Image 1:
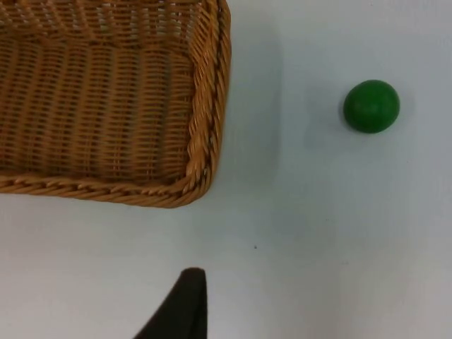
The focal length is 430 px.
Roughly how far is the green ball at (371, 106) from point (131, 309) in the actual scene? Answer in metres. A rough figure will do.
0.25 meters
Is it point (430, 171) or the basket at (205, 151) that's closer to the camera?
the basket at (205, 151)
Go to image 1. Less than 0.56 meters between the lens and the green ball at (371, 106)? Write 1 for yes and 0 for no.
1
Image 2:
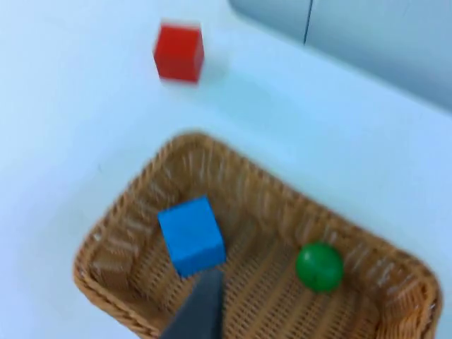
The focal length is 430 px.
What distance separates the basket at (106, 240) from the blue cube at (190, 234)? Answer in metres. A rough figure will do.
0.08 meters
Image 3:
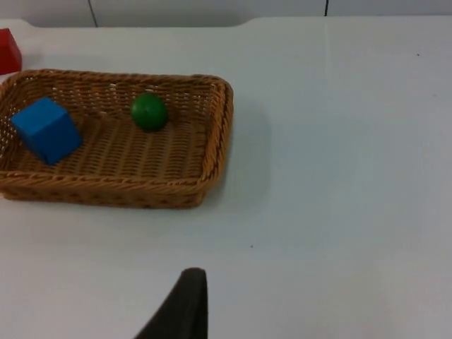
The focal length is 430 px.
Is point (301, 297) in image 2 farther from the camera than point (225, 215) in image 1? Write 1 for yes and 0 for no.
1
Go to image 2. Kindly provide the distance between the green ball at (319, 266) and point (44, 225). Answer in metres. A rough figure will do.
0.29 meters
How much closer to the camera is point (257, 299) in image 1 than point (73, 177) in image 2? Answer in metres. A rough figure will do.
0.15 meters
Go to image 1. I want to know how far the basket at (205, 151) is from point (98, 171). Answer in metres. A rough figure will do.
0.11 meters
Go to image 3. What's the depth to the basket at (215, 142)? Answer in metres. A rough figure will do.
0.45 meters
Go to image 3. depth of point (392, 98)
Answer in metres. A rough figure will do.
0.58 meters
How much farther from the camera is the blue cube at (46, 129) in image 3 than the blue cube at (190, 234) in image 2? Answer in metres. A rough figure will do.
0.09 meters
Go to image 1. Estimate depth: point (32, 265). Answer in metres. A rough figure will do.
0.35 meters
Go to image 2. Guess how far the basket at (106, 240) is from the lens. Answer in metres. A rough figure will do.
0.40 meters
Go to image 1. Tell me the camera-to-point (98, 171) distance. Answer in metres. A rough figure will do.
0.36 meters
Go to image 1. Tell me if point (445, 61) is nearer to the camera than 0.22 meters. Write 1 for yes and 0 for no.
0
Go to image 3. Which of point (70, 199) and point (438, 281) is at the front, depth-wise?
point (438, 281)
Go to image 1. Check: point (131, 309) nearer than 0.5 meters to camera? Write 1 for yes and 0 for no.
1
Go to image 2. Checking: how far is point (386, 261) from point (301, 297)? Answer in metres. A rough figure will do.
0.09 meters
